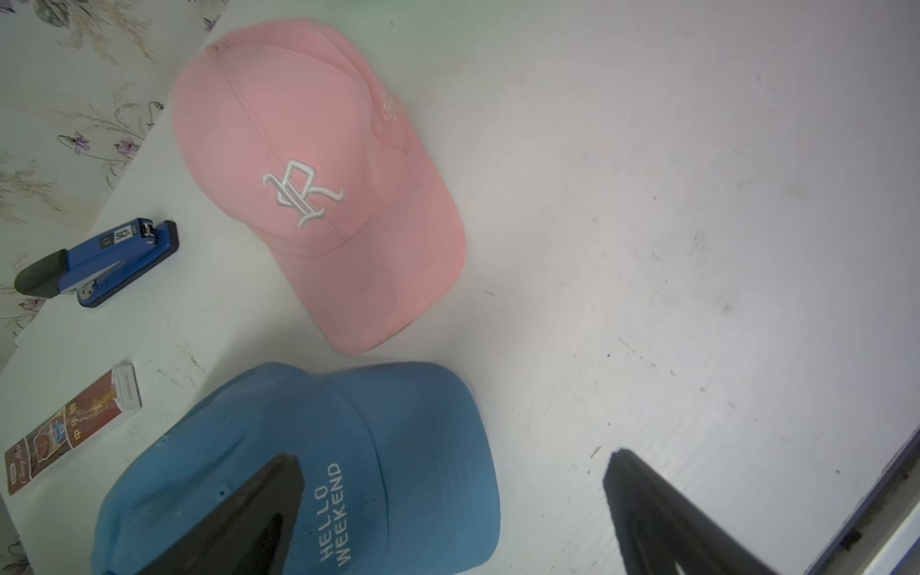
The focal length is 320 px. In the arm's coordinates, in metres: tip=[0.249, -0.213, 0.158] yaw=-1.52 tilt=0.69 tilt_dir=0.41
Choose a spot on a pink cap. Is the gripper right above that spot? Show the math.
Pink cap: pixel (302, 148)
Going straight down, the gripper lands at: (513, 391)
Offset right in the image ≈ -0.120 m
Offset up in the image ≈ 0.152 m
Image right, in the arm's axes = (cos(yaw), sin(yaw)) = (cos(-1.52), sin(-1.52)) = (0.051, -0.999)
Image up, in the arm's axes = (-sin(yaw), cos(yaw)) = (0.999, 0.051)
Move = offset right × image right + offset up × image up = -0.120 × (0.051, -0.999) + 0.152 × (0.999, 0.051) = (0.146, 0.128) m
Goal = tip + move = (0.249, -0.213) + (0.146, 0.128) = (0.395, -0.085) m
Distance to move = √(0.146² + 0.128²) = 0.194 m
Lined up (within 0.02 m)? 0.194 ≥ 0.02, so no
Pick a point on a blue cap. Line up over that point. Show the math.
Blue cap: pixel (381, 430)
Going straight down, the gripper lands at: (513, 391)
Offset right in the image ≈ -0.085 m
Offset up in the image ≈ -0.020 m
Image right, in the arm's axes = (cos(yaw), sin(yaw)) = (cos(-1.52), sin(-1.52)) = (0.051, -0.999)
Image up, in the arm's axes = (-sin(yaw), cos(yaw)) = (0.999, 0.051)
Move = offset right × image right + offset up × image up = -0.085 × (0.051, -0.999) + (-0.020) × (0.999, 0.051) = (-0.024, 0.084) m
Goal = tip + move = (0.249, -0.213) + (-0.024, 0.084) = (0.225, -0.129) m
Distance to move = √((-0.024)² + 0.084²) = 0.087 m
Already lined up (within 0.02 m)? 0.087 ≥ 0.02, so no
